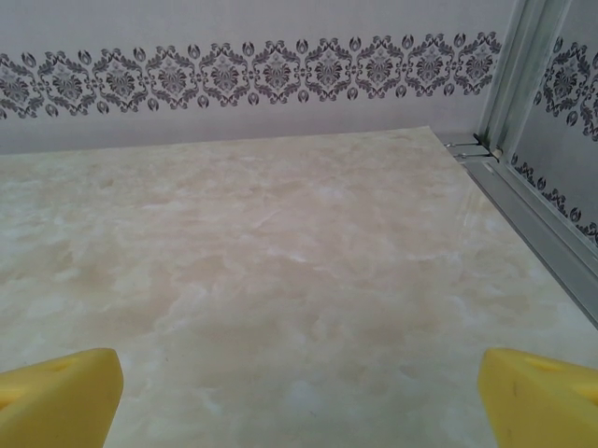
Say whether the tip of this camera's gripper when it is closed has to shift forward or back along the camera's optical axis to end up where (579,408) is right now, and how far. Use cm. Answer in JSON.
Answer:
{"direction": "back", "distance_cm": 3.1}

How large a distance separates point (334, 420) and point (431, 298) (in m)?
0.121

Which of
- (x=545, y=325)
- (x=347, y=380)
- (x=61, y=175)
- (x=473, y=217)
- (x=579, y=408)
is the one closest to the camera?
(x=579, y=408)

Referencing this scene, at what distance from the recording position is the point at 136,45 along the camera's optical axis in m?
0.453

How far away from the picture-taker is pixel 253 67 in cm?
48.2

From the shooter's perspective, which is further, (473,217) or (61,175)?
(61,175)

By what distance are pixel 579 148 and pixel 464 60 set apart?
0.194 metres

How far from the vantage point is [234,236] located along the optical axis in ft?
1.115

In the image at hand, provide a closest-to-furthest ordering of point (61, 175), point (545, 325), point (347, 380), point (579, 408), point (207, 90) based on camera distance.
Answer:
point (579, 408) < point (347, 380) < point (545, 325) < point (61, 175) < point (207, 90)

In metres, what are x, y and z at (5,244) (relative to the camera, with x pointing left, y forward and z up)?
(0.271, 0.335, -0.015)

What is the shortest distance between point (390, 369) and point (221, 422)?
10.8 cm

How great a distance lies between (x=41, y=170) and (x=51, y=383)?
467 mm

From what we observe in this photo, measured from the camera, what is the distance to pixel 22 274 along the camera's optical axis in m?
0.306

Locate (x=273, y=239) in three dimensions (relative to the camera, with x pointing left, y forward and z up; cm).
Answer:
(2.4, 33.5, -1.0)

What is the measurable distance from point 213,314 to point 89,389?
0.193 m

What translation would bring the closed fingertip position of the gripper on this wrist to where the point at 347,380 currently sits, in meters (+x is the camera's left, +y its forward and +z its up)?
(-0.029, 0.136, -0.060)

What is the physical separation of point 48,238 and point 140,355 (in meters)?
0.179

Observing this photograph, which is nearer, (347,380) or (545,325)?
(347,380)

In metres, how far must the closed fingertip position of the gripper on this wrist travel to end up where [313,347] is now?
0.161

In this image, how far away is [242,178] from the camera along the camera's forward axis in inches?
16.42

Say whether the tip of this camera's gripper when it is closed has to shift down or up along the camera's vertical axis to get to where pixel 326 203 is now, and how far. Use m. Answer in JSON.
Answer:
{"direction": "up", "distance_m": 0.061}

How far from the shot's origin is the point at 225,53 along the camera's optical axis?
0.469 metres

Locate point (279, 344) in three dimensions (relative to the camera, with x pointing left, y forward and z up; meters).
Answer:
(0.013, 0.250, -0.080)

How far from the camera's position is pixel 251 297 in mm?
282

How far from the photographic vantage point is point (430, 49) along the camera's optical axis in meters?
0.488

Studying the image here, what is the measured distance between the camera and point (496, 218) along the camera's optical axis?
35.9cm

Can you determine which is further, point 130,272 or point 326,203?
point 326,203
